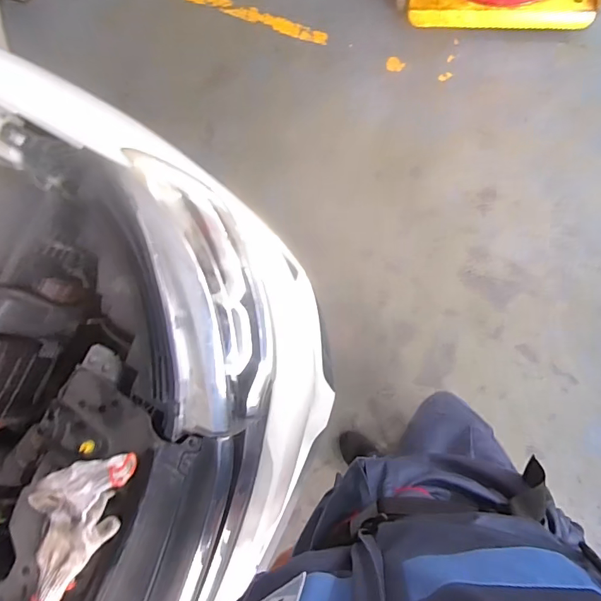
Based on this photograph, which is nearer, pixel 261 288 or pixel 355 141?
pixel 261 288

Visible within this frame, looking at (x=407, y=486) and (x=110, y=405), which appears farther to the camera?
(x=110, y=405)

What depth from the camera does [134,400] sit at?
69.7cm

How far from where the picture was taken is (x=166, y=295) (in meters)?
0.70

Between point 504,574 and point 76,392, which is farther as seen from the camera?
point 76,392

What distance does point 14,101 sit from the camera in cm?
74.5

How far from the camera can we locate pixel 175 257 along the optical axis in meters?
0.71

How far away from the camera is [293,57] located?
1.61 metres

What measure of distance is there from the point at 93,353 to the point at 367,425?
0.90 meters

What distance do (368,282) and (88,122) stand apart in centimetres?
87.6

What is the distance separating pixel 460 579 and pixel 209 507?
49.7cm

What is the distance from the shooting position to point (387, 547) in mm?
352

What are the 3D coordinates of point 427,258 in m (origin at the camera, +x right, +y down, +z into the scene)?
(0.419, -0.129, 1.398)

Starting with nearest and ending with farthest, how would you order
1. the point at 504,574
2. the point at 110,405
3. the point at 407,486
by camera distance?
the point at 504,574
the point at 407,486
the point at 110,405

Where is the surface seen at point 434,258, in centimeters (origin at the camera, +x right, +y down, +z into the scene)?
(44.5, -13.0, 140.5)

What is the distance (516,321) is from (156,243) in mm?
1084

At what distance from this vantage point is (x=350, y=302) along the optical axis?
4.638ft

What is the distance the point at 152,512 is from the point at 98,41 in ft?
6.02

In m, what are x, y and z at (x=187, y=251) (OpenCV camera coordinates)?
(-0.171, -0.072, 0.717)

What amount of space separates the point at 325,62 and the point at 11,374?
4.497ft

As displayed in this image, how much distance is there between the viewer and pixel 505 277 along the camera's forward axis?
1328mm

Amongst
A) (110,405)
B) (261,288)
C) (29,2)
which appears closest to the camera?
(110,405)

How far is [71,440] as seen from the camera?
68.7cm
